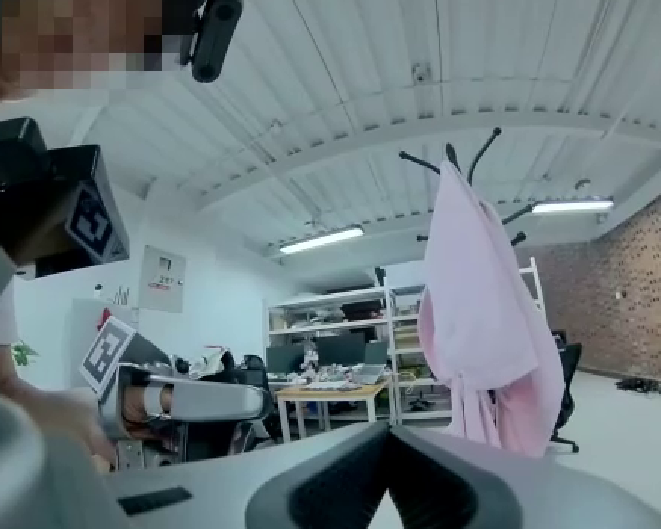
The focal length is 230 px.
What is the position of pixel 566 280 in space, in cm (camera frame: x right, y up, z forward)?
(466.1, -8.8, 307.1)

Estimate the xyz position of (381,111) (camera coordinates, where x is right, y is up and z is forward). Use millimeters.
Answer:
(343, 1226, 1664)

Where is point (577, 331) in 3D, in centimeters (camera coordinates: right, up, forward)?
(466.8, -109.3, 263.7)

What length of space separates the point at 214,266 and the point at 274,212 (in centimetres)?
101.2

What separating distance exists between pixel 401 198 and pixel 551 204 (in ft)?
5.80

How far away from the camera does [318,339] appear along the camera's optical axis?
267.8 cm

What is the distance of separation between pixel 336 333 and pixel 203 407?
3179 mm

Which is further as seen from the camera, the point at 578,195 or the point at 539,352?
the point at 578,195

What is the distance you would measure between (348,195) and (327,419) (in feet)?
9.23

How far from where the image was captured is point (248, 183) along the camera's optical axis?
7.673 ft

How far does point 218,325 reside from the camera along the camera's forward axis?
8.730 feet

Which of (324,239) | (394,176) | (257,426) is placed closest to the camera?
(257,426)

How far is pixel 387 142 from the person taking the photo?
5.812 feet

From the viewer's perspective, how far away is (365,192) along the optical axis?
8.863 ft

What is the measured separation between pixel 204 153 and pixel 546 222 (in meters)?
4.50

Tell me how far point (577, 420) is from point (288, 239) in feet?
15.16

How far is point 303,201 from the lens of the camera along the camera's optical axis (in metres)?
2.81

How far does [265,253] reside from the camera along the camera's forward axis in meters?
4.03

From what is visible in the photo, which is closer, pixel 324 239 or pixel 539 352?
pixel 539 352

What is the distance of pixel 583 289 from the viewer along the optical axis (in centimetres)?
256.4

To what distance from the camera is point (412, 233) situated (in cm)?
346.1

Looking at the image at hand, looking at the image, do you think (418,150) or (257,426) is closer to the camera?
(257,426)

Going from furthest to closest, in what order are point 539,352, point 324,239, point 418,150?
1. point 324,239
2. point 418,150
3. point 539,352
